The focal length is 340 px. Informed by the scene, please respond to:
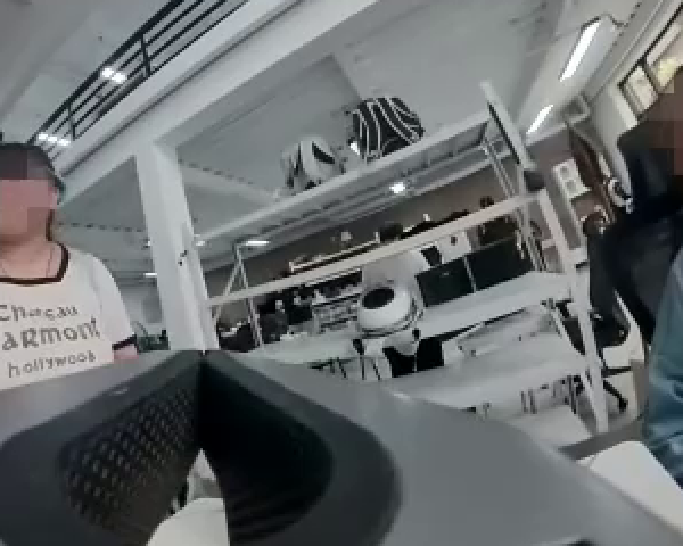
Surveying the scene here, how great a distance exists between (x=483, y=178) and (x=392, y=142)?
16.581 ft

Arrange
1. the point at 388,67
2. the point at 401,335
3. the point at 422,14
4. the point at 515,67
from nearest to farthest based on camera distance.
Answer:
1. the point at 401,335
2. the point at 422,14
3. the point at 388,67
4. the point at 515,67

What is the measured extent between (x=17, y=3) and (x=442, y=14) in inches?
234.59

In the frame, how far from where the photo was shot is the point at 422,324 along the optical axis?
70.33 inches

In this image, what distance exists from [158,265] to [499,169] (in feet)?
7.37

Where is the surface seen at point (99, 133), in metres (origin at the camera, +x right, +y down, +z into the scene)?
(-1.895, -1.076, 2.107)

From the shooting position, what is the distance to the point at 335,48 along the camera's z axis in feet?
5.92

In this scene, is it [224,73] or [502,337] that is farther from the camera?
[502,337]

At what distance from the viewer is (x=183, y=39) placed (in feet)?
7.44

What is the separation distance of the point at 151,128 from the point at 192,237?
870 mm

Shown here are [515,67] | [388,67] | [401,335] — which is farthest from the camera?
[515,67]

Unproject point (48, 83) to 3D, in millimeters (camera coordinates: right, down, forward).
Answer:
(-5437, -3515, 4234)

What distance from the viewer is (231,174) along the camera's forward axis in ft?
12.07

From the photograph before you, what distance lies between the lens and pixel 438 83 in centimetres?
309.7

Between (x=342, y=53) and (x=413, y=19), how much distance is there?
0.58 meters

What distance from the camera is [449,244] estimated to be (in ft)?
20.13

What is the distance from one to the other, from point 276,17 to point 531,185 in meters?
1.63

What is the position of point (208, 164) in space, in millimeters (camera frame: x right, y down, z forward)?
(-1341, -1102, 3251)

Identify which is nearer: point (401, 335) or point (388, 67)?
point (401, 335)

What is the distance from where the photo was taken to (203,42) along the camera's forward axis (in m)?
1.73

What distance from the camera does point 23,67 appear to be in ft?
9.42

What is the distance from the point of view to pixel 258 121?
9.056 ft

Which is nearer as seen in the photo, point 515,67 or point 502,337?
point 502,337
